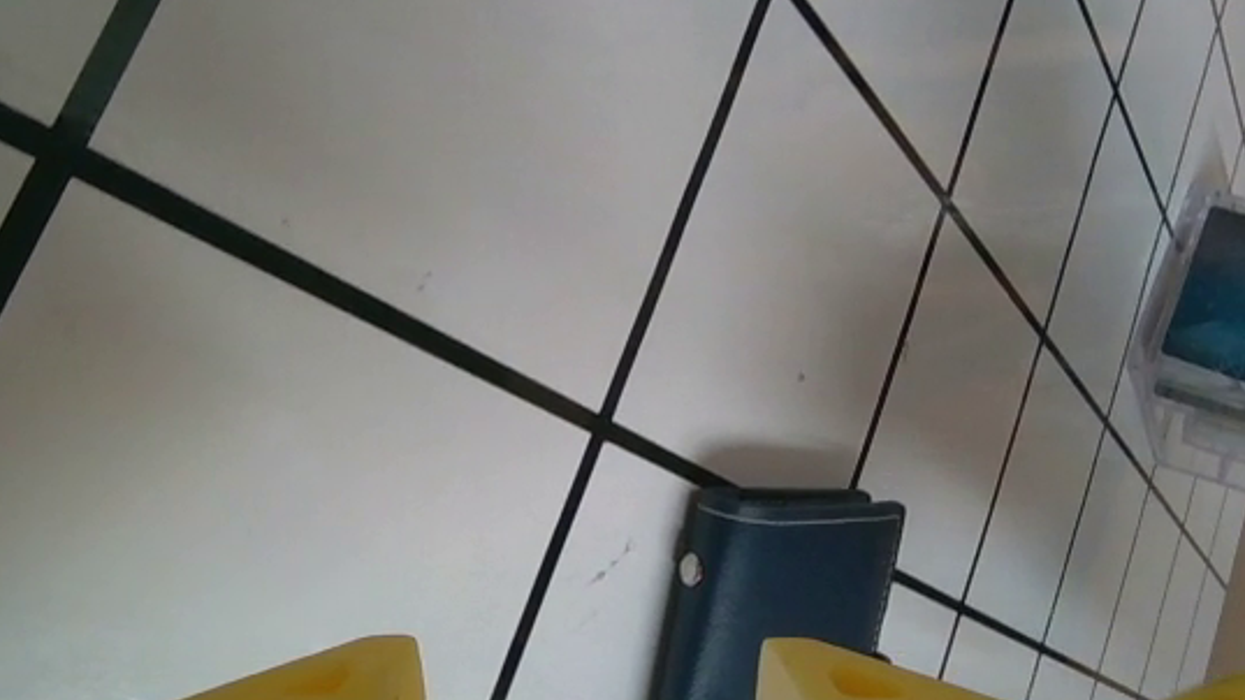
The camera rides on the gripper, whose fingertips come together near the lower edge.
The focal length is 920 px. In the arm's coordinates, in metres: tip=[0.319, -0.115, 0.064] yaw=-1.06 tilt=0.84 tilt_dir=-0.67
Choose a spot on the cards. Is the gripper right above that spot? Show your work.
Cards: pixel (1232, 314)
Where the gripper would land: (317, 539)
Offset right in the image ≈ 0.429 m
Offset up in the image ≈ -0.007 m (measured in the arm's xy plane; from this camera angle, the point appears above the landing spot)
Image right, in the arm's axes = (cos(yaw), sin(yaw)) = (cos(-1.06), sin(-1.06)) = (0.489, -0.872)
Image up, in the arm's axes = (-sin(yaw), cos(yaw)) = (0.872, 0.489)
Move = offset right * image right + offset up * image up = 0.429 * (0.489, -0.872) + (-0.007) * (0.872, 0.489) = (0.204, -0.378) m
Goal = tip + move = (0.319, -0.115) + (0.204, -0.378) = (0.523, -0.493) m
Distance to move = sqrt(0.204^2 + (-0.378)^2) = 0.430 m
Lined up (within 0.02 m)? 0.430 >= 0.02, so no
